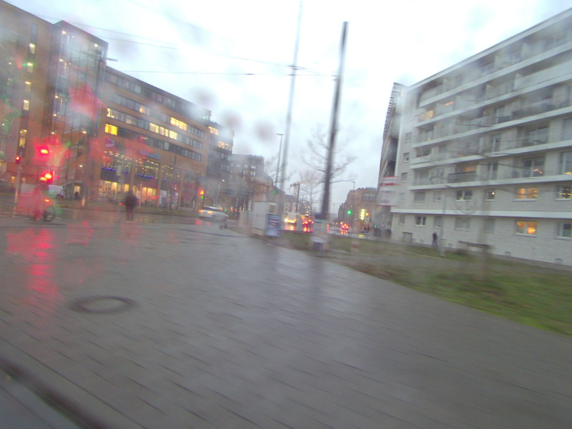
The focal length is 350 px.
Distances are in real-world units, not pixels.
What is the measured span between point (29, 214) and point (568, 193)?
37.7 metres

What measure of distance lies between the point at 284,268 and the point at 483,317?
4535 millimetres

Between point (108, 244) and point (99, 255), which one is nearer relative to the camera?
point (99, 255)

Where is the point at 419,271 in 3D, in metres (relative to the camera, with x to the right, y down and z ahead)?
(4.35, 1.76, 11.23)

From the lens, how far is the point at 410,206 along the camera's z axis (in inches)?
1868

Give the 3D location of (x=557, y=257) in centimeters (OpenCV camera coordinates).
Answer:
(2316, 352, 2911)

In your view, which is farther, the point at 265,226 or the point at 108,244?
the point at 265,226

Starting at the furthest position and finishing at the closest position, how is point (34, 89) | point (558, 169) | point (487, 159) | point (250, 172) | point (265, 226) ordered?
point (558, 169), point (250, 172), point (265, 226), point (34, 89), point (487, 159)

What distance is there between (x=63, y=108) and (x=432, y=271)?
43.4 feet

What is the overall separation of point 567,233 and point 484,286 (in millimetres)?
27519

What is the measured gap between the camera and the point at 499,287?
8.74 metres

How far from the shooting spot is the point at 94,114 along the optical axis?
3001 centimetres

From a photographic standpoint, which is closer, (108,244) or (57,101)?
(108,244)

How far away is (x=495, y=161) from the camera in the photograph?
30.0 ft

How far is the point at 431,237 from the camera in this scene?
143ft

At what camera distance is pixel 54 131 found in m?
11.7

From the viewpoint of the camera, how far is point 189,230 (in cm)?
1872

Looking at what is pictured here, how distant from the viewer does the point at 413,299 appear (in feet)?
21.8

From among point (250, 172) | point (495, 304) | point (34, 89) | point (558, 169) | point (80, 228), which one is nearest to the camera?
point (495, 304)

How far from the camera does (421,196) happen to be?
151 feet

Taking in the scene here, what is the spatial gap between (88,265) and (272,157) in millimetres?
21460

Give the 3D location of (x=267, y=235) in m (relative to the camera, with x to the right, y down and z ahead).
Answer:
(-0.77, 0.84, 15.05)

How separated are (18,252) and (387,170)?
54545 mm
